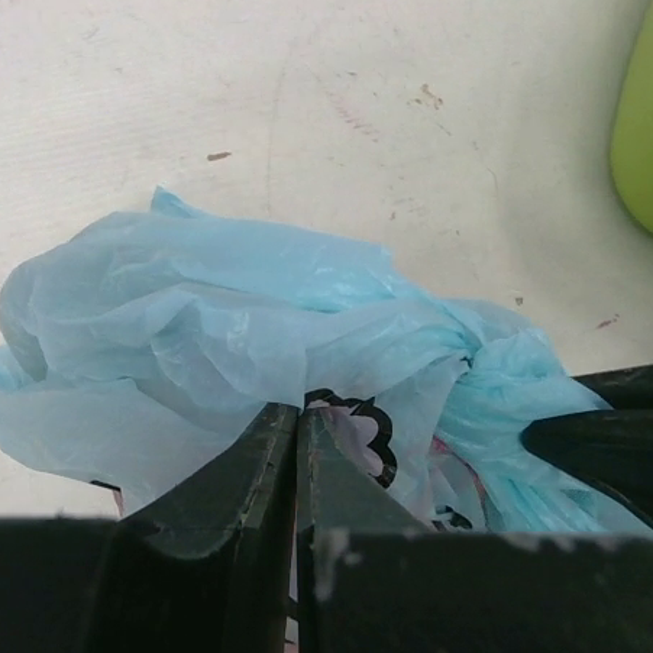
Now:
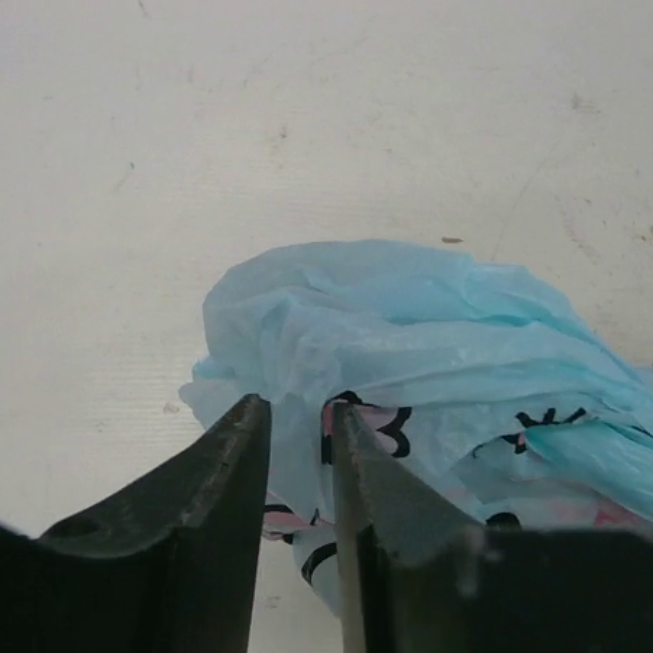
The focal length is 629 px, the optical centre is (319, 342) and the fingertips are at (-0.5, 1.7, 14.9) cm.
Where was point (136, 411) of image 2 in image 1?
out of view
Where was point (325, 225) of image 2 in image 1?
[69, 176]
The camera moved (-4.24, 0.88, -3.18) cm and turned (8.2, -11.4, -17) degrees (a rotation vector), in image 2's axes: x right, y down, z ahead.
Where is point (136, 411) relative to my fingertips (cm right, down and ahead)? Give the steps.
In image 1: out of view, so can't triangulate
Depth by eye ≈ 35.7 cm
Right of the camera = (x − centre x) × depth / focal length = (136 − 319) × 35.7 / 629 = -10.4 cm
Down from the camera = (y − centre y) × depth / focal length = (411 − 342) × 35.7 / 629 = 3.9 cm
Offset = (right, down, depth) − fingertips = (-10.4, 3.9, 35.7) − (-0.5, 1.7, 14.9) = (-9.9, 2.2, 20.8) cm
If I closed now, would that point be between the fingertips? no
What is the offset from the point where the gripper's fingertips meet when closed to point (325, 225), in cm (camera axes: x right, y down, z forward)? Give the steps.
In image 1: (69, 176)
Lens distortion: small
Corrected for the turn = (69, 176) rotated by (-8.2, 11.4, 17) degrees = (250, 232)
Parallax in x = 250 − 325 = -75 px
Pixels from centre = 250 − 319 = -69 px
Depth = (focal length × move right − pixels from centre × move ahead) / parallax = (629 × (-4.24) − (-69) × (-3.18)) / (-75) = (-2666.96 − 219.42) / (-75) = -2886.38 / (-75) = 38.5 cm
Right of the camera = (x − centre x) × depth / focal length = (325 − 319) × 38.5 / 629 = 0.4 cm
Down from the camera = (y − centre y) × depth / focal length = (225 − 342) × 38.5 / 629 = -7.2 cm
Offset = (right, down, depth) − fingertips = (0.4, -7.2, 38.5) − (-0.5, 1.7, 14.9) = (0.9, -8.9, 23.6) cm
If I closed now, would that point be between the fingertips? no
